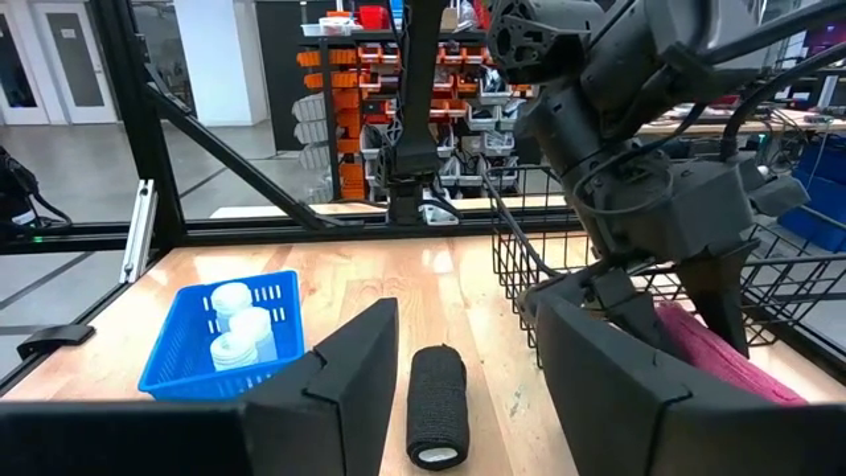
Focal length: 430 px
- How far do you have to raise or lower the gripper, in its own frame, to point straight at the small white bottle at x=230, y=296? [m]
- 0.134 m down
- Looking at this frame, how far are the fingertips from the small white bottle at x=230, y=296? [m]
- 0.347 m
